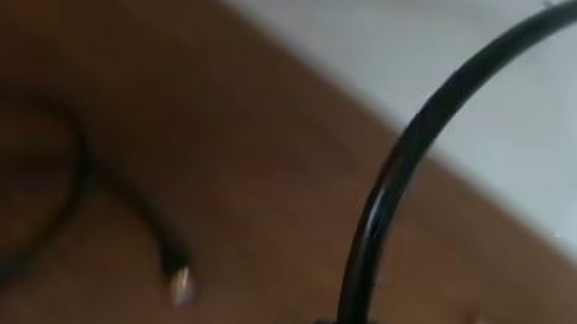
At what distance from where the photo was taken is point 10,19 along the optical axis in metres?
0.466

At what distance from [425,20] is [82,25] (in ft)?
1.000

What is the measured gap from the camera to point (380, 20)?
1.194 ft

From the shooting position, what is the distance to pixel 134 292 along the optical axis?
0.324 metres

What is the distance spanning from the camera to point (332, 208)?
0.377 metres

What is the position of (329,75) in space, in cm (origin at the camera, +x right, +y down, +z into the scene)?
(3.7, -7.5, 43.8)

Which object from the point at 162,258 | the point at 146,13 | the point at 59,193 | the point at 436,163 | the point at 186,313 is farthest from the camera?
the point at 146,13

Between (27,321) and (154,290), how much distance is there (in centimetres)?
6.9

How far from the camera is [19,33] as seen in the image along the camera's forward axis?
0.456 meters

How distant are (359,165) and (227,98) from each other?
0.411ft

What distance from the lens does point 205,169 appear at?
1.273 feet

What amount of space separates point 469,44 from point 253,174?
0.182 m

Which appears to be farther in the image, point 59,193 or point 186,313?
point 59,193

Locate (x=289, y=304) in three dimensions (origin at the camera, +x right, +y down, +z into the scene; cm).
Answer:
(0.1, 9.2, 32.8)

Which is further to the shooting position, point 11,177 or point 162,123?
point 162,123

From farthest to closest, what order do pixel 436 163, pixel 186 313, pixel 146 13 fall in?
pixel 146 13
pixel 436 163
pixel 186 313

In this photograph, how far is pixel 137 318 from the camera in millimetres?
314

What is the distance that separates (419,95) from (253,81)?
5.98 inches

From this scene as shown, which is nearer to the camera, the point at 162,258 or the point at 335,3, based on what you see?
the point at 162,258

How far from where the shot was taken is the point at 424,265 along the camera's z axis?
0.353 m

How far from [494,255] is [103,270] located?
272 mm

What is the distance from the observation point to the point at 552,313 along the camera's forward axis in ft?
1.106

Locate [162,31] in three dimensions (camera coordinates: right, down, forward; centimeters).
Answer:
(-11.3, -11.9, 48.0)
